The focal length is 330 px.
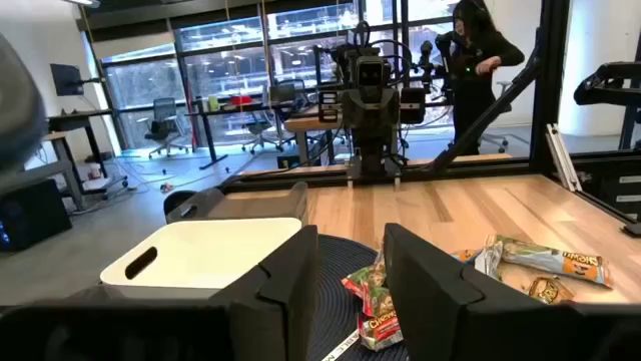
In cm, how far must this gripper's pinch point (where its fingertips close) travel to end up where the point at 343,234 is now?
43.4

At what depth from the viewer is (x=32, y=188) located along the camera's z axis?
2801 mm

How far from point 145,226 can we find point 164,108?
2.587 meters

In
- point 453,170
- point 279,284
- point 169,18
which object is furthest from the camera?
point 169,18

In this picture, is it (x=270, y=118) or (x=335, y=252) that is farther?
(x=270, y=118)

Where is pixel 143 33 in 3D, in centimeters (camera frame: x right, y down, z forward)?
(-258.6, -216.8, 464.6)

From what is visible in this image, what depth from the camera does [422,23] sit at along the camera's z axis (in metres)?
4.289

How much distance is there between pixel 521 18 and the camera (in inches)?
142.87

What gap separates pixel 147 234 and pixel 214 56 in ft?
9.460

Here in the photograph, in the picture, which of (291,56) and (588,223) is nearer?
(588,223)

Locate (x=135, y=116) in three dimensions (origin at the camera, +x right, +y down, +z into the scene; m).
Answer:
(-2.890, -1.034, 4.982)

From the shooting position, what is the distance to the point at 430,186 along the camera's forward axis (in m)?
0.708

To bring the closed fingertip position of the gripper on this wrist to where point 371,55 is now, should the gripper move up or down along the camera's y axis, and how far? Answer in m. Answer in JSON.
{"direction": "up", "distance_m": 0.263}

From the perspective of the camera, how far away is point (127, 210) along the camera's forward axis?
11.043 ft

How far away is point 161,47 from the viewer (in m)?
4.670

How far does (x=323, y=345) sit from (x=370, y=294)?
0.069 meters

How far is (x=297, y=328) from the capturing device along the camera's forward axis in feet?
0.234

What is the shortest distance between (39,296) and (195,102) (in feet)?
10.090

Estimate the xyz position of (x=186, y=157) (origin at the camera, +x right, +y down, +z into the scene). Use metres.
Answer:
(-2.054, -0.390, 4.895)

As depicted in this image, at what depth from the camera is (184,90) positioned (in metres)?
4.764

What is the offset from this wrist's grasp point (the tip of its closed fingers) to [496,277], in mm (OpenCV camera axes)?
(186, 87, 255)

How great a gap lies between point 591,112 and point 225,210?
4.411m

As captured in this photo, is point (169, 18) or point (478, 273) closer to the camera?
point (478, 273)

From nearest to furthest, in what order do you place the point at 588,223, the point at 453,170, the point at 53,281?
the point at 588,223 < the point at 453,170 < the point at 53,281

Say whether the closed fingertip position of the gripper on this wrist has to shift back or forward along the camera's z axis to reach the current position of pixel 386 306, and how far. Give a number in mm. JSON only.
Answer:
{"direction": "forward", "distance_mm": 214}

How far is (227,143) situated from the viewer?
15.686ft

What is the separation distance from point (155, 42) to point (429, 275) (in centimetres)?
559.1
